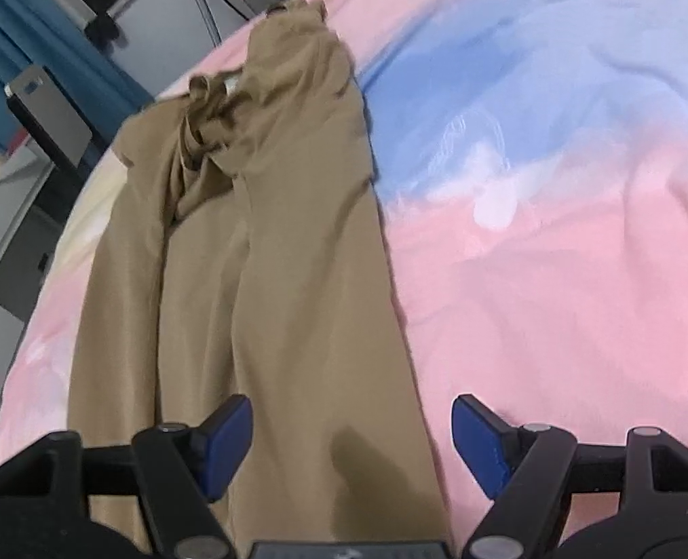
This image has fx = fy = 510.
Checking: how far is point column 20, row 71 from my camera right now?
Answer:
Measured from the camera, point column 20, row 71 is 1583 mm away.
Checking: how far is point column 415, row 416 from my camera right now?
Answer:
Measured from the camera, point column 415, row 416 is 203 mm away.
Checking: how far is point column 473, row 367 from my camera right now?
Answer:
Measured from the camera, point column 473, row 367 is 206 mm away.
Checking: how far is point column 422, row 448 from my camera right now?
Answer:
Measured from the camera, point column 422, row 448 is 193 mm away.
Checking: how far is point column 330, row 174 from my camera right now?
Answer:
Measured from the camera, point column 330, row 174 is 328 mm away.
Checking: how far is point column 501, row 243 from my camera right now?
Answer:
Measured from the camera, point column 501, row 243 is 240 mm away.
